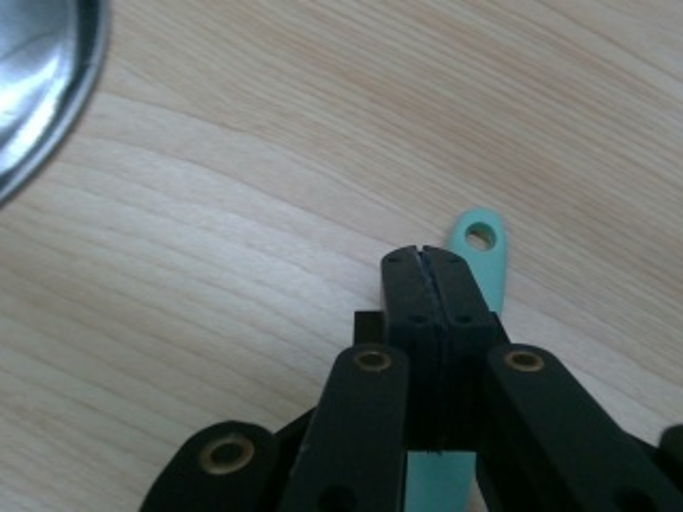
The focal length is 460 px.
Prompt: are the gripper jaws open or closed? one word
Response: Closed

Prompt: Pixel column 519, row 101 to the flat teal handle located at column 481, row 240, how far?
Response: 45 millimeters

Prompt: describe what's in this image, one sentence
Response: A black robot gripper is over a teal handle with a hole in its end on a light wood-grain surface, with part of a shiny metal dish or lid at the top left.

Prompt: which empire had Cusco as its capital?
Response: The Inca Empire

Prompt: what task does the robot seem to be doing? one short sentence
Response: It seems to be picking up or placing a teal-handled utensil.

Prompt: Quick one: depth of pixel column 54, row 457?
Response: 113 millimeters

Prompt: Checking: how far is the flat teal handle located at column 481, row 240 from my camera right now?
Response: 124 millimeters

